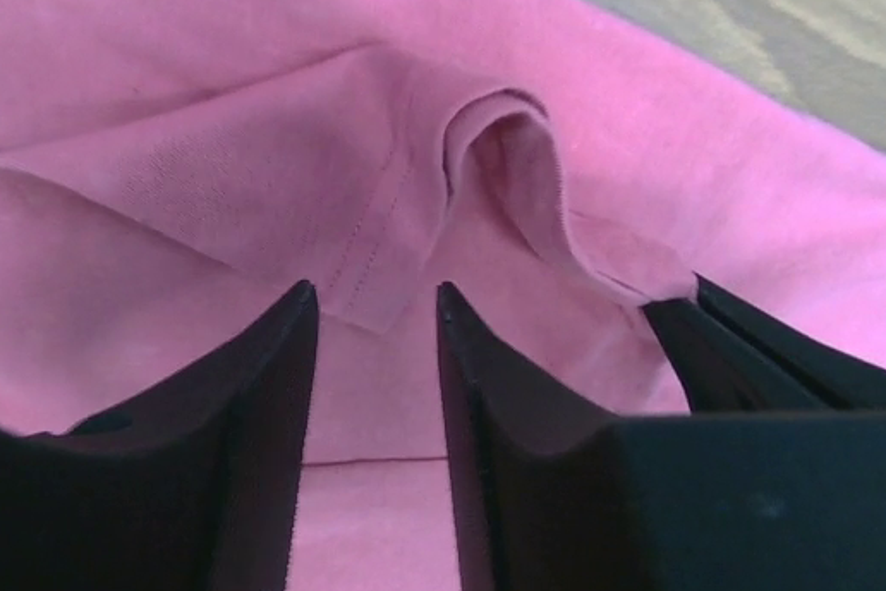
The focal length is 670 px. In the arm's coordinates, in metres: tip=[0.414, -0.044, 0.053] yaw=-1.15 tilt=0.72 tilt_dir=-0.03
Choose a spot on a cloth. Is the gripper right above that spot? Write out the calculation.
Cloth: pixel (169, 79)
Spot straight below the gripper: (345, 268)
Error right in the picture ~ -0.037 m
Error up in the picture ~ 0.047 m
Picture right, in the arm's axes = (cos(yaw), sin(yaw)) = (cos(-1.15), sin(-1.15)) = (0.408, -0.913)
Picture up, in the arm's axes = (-sin(yaw), cos(yaw)) = (0.913, 0.408)
Move = error right * picture right + error up * picture up = -0.037 * (0.408, -0.913) + 0.047 * (0.913, 0.408) = (0.028, 0.053) m
Goal = tip + move = (0.414, -0.044) + (0.028, 0.053) = (0.442, 0.009) m
Length of the move = sqrt(0.028**2 + 0.053**2) = 0.060 m
Lined up (within 0.02 m)? 0.060 >= 0.02, so no
